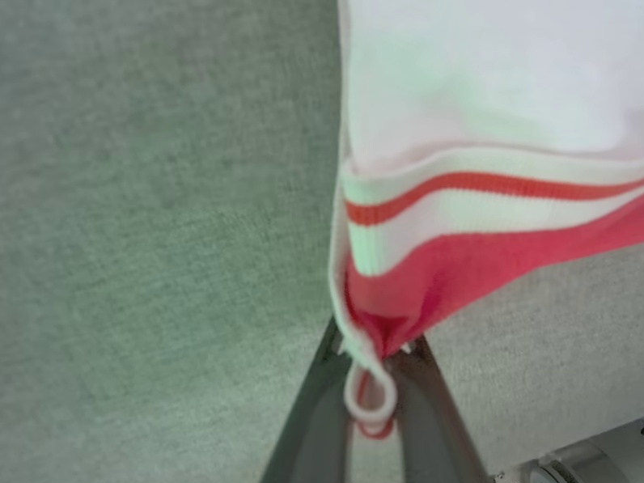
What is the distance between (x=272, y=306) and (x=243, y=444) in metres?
0.06

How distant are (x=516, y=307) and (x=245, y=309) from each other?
9.3 cm

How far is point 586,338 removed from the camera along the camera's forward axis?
142 mm

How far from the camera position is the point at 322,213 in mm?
118

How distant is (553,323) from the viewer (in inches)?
5.44

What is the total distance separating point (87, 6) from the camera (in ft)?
0.33

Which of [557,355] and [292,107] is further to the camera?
[557,355]

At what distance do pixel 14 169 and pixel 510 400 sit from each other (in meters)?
0.18

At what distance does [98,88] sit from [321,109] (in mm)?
56

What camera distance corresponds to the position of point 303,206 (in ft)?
0.38

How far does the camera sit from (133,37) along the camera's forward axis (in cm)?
10.1

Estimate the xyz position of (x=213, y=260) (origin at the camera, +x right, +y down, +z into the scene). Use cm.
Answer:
(-3.2, 0.6, 12.3)

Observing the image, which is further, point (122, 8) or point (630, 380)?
point (630, 380)

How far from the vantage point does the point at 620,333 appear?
5.63 inches

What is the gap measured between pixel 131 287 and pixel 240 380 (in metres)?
0.05

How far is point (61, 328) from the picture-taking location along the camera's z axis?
13.1 centimetres

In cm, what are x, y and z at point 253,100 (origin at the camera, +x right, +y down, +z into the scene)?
(-1.8, -3.7, 10.6)

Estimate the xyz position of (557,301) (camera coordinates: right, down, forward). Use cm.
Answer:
(8.5, 2.2, 13.5)

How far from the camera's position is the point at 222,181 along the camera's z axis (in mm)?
114

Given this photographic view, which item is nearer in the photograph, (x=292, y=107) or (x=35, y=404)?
(x=292, y=107)

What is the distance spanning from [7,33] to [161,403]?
0.383 feet
